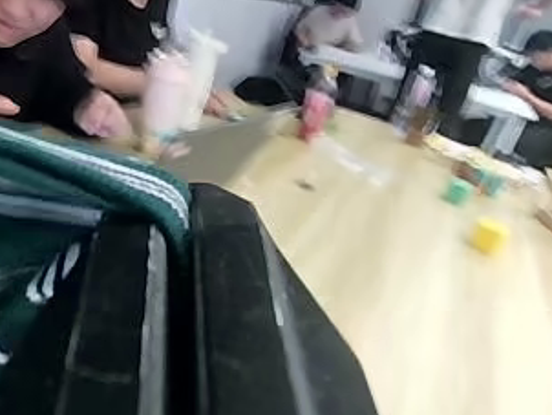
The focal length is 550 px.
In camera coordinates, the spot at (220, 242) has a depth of 7.4 centimetres.
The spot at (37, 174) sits 8.1 centimetres from the camera.
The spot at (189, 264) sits 7.5 centimetres from the camera.
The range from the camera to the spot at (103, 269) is 6.7 centimetres.
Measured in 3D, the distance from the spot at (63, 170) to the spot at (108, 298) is 2.6 centimetres.
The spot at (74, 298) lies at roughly 6.4 centimetres from the camera.
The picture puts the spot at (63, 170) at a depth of 8.1 centimetres.
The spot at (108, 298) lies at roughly 6.4 centimetres from the camera.
